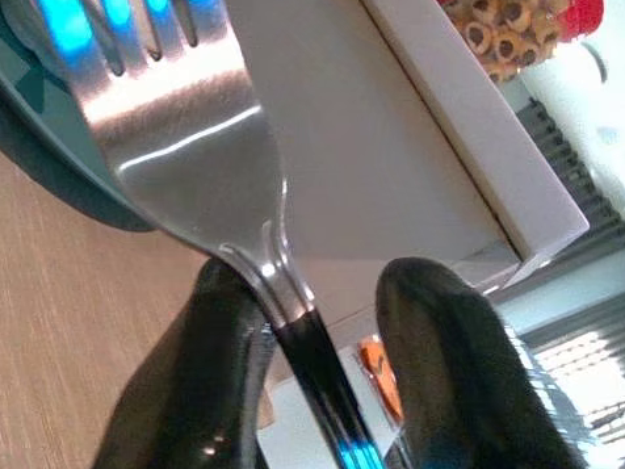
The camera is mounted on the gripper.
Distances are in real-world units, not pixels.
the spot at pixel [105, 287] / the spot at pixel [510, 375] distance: 23.2 cm
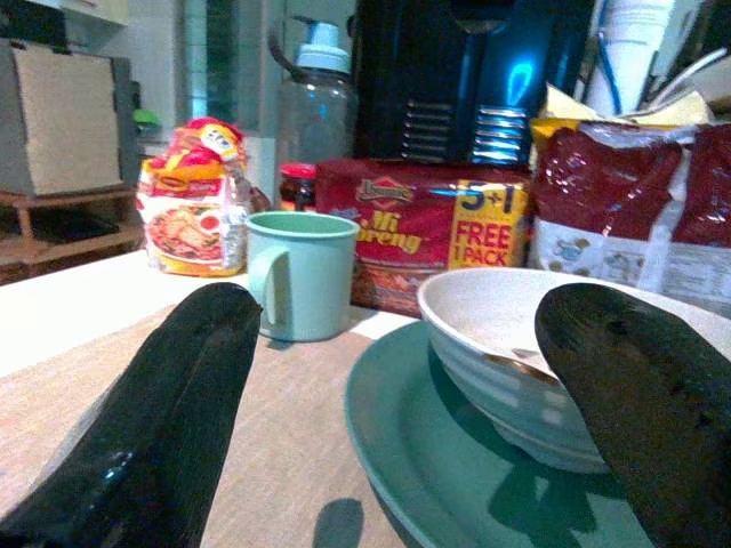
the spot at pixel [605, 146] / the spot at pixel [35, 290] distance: 44.7 cm
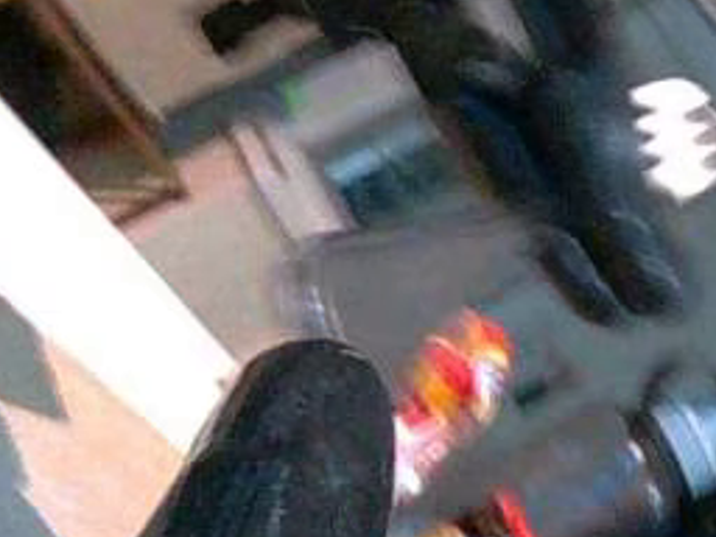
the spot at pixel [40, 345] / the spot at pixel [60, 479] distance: 5.9 cm
